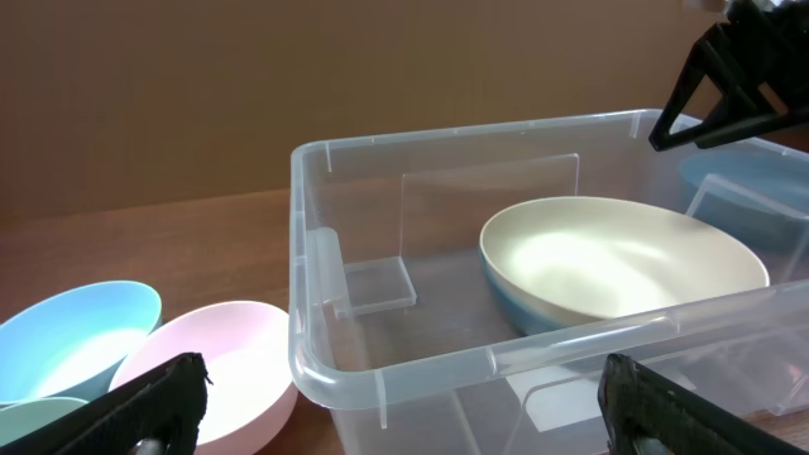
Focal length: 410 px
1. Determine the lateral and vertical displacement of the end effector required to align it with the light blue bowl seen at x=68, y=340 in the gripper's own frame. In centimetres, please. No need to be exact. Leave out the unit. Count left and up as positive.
28, -16
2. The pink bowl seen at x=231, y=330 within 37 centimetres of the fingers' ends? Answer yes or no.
yes
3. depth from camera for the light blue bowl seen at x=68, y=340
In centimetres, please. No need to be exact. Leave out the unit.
33
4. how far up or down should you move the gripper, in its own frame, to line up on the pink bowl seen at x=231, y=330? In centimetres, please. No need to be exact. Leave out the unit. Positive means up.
-13
